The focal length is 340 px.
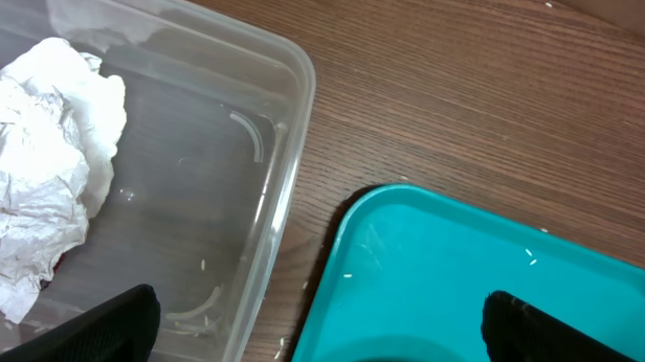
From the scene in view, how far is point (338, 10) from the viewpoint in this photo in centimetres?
26.7

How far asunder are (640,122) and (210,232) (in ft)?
1.244

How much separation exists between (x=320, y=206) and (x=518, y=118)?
0.184 m

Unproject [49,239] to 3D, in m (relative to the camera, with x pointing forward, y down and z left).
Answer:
(0.177, 0.031, 0.144)

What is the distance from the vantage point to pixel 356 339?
0.818ft

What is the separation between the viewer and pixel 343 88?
0.264 m

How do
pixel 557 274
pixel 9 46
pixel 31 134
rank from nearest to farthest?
pixel 31 134 < pixel 9 46 < pixel 557 274

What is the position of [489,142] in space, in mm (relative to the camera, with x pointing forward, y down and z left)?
(279, -31, -137)

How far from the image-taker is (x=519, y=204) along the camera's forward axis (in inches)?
11.01

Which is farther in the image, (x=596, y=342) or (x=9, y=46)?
(x=9, y=46)

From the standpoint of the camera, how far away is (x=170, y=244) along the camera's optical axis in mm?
232

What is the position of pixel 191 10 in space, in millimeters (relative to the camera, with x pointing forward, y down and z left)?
(248, -124, 96)

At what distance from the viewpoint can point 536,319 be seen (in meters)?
0.074

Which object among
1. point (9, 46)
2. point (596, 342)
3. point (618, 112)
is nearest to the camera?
point (596, 342)

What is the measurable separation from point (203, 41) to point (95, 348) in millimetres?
226

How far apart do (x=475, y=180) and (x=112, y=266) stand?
276mm

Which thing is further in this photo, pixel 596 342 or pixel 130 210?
pixel 130 210

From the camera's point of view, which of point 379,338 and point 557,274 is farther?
point 557,274

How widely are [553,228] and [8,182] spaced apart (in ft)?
1.220

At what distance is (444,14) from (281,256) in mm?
236

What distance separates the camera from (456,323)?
26.2 cm

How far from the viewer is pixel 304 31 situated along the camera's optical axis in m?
0.262

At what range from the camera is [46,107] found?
0.588ft
